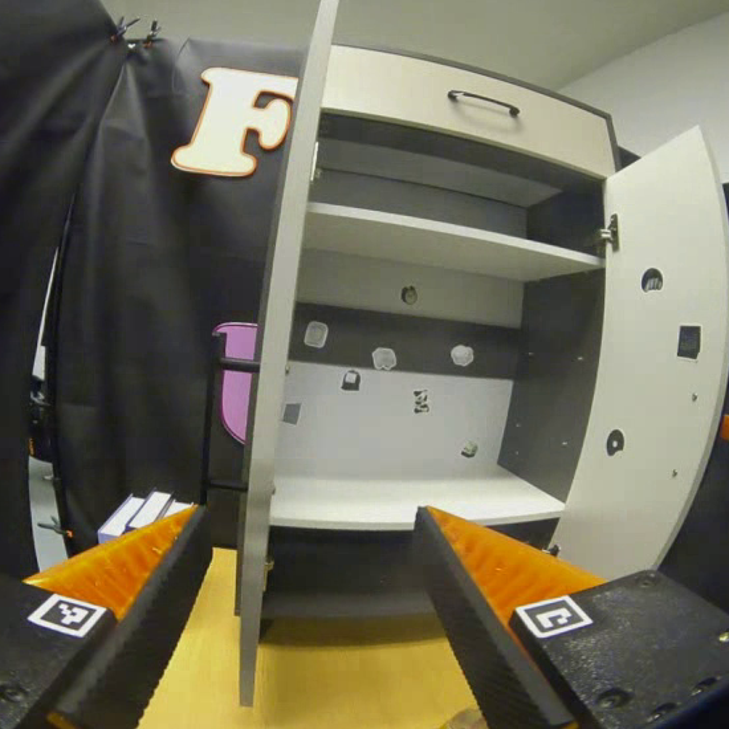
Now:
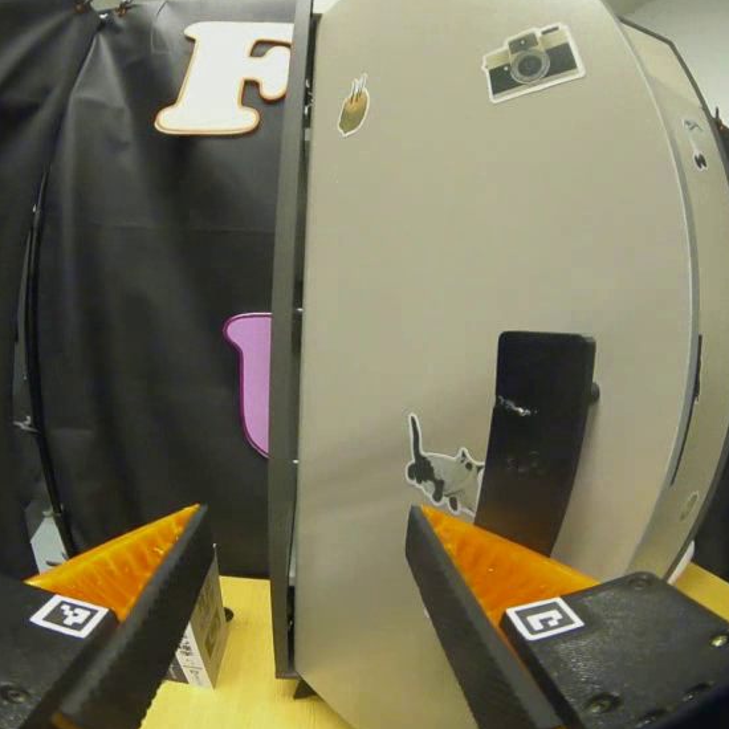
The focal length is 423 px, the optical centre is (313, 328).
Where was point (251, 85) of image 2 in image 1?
[252, 134]
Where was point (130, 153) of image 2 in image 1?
[146, 180]
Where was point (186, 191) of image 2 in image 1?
[192, 218]
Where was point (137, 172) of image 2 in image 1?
[151, 198]
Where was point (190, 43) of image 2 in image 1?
[205, 87]
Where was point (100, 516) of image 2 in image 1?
[93, 484]
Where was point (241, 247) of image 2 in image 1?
[232, 269]
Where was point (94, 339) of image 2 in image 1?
[105, 334]
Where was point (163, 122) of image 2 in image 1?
[178, 160]
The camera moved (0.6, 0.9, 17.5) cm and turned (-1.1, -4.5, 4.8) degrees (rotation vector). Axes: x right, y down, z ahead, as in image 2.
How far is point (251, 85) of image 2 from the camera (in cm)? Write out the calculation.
In image 1: (252, 134)
Lens distortion: too large to triangulate
Depth: about 59.6 cm
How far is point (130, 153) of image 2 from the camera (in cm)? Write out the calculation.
In image 1: (146, 180)
Lens distortion: too large to triangulate
Depth: about 61.3 cm
